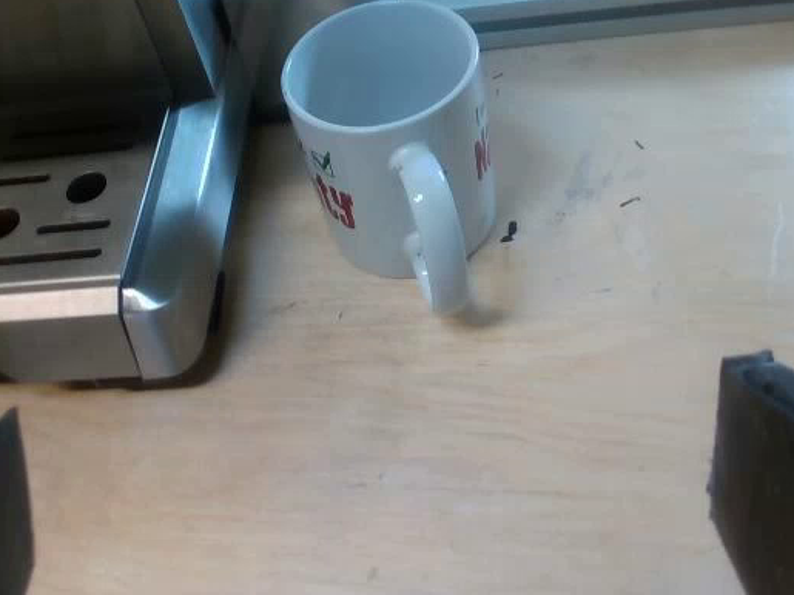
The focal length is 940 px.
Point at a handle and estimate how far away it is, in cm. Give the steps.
Pixel: (434, 248)
Opposite edges: (417, 144), (445, 311)
Apparent span = √((445 − 417)² + (311 − 144)²) = 169 px
Real span ≈ 6.7 cm
Distance = focal length × real span / apparent span = 940 × 6.7 / 169 = 37.3 cm
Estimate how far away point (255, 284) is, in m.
0.442
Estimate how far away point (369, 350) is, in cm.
40.5
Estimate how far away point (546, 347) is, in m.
0.388
